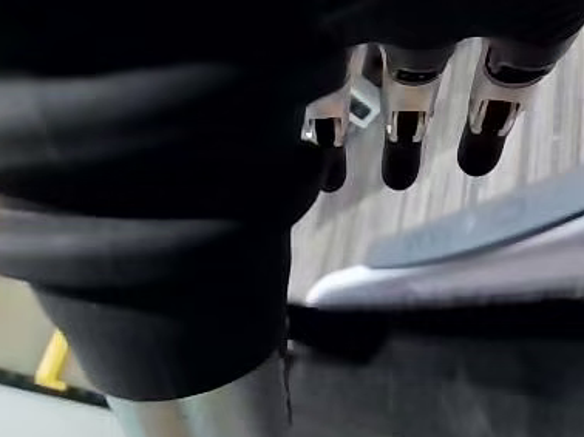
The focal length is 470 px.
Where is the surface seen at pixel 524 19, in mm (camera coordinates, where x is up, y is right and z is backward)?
(30, 35, -73)

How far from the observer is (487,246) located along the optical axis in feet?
0.626

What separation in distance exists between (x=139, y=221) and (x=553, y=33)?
0.071 meters

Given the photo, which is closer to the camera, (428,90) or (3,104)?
(3,104)

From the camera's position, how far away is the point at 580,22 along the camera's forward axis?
3.16 inches

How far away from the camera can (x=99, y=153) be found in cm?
4.9

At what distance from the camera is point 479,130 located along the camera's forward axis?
146mm

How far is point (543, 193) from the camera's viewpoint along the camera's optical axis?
178 mm

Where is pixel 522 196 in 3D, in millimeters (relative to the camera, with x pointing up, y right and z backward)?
(9, 95, -189)

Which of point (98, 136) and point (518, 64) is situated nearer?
point (98, 136)

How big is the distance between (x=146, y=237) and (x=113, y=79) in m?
0.016

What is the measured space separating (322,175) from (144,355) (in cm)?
3.5

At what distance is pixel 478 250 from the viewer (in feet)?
0.641

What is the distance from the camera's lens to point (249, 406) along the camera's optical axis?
67mm

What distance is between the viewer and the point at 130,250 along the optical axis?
2.07 inches

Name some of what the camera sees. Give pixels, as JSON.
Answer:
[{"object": "grey handle", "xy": [515, 210]}]

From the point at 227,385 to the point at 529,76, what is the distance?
10.5 centimetres

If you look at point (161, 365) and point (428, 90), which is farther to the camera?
point (428, 90)
